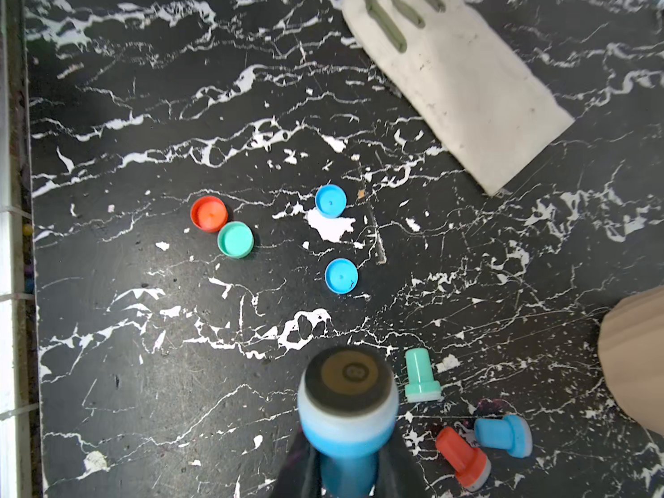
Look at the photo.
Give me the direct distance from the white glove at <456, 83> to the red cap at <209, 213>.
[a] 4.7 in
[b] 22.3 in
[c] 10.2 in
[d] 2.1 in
c
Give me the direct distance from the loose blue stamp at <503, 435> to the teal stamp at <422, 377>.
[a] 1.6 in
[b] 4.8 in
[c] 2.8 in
c
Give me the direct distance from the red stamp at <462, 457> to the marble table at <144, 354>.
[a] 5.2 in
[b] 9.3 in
b
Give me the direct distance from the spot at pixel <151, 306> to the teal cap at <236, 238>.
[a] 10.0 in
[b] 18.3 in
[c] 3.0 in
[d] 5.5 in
c
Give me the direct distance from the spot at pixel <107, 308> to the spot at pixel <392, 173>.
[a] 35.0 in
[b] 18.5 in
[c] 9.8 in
c
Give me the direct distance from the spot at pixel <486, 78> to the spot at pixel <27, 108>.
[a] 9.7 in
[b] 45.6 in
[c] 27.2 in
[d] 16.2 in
d
